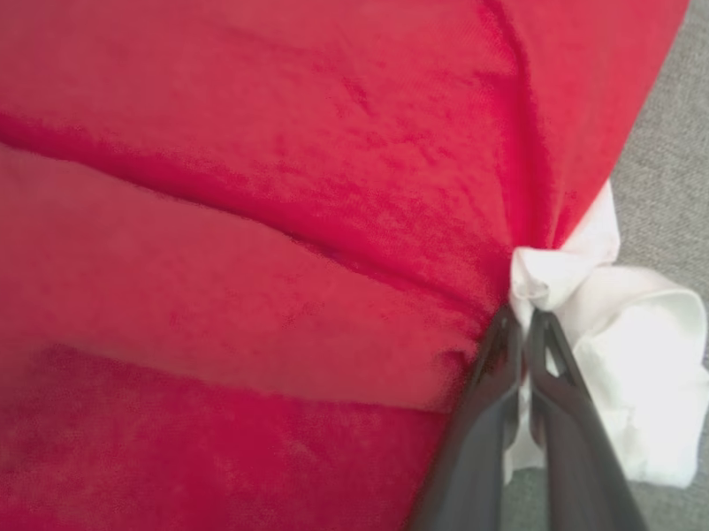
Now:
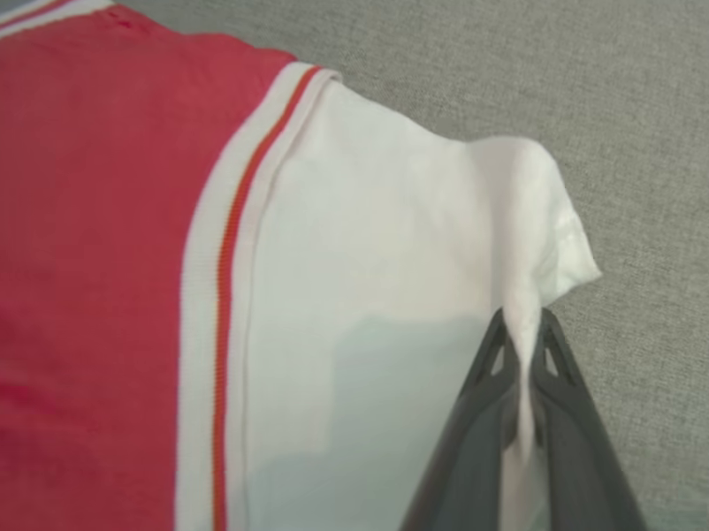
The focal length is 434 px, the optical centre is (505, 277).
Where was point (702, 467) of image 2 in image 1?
out of view
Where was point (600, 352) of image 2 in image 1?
out of view
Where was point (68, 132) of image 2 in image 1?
out of view
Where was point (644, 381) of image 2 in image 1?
out of view
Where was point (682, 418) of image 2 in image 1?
out of view
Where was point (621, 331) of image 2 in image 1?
out of view
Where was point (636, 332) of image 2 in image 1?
out of view
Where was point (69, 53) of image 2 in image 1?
out of view
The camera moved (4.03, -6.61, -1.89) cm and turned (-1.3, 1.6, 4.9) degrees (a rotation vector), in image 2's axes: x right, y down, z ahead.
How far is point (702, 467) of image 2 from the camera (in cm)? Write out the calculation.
Same point in image 1: out of view, so can't triangulate
Depth ≈ 14.5 cm
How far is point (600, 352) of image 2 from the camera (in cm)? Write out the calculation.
Same point in image 1: out of view, so can't triangulate
Depth ≈ 14.5 cm
